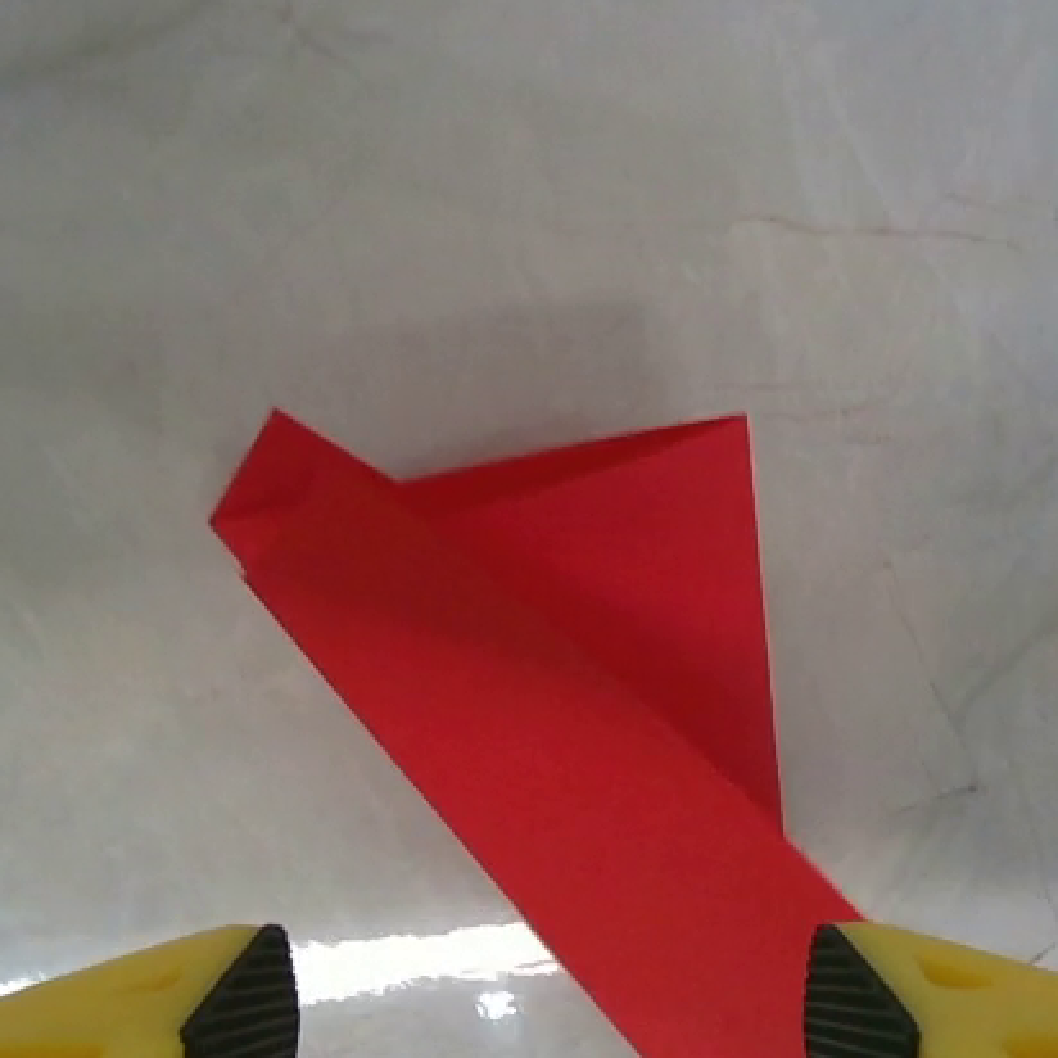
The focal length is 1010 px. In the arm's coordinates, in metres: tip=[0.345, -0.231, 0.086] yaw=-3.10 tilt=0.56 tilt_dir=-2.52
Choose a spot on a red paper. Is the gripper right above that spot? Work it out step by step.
Red paper: at (540, 627)
Going straight down, the gripper lands at: (339, 766)
Gap right in the image: about 0.032 m
Gap up in the image: about 0.019 m
Image right, in the arm's axes = (cos(yaw), sin(yaw)) = (cos(-3.10), sin(-3.10)) = (-0.999, -0.042)
Image up, in the arm's axes = (-sin(yaw), cos(yaw)) = (0.042, -0.999)
Move = gap right * image right + gap up * image up = 0.032 * (-0.999, -0.042) + 0.019 * (0.042, -0.999) = (-0.031, -0.020) m
Target = tip + move = (0.345, -0.231) + (-0.031, -0.020) = (0.314, -0.251) m
Distance to move = sqrt((-0.031)^2 + (-0.020)^2) = 0.037 m
Lined up (within 0.02 m)? 0.037 >= 0.02, so no
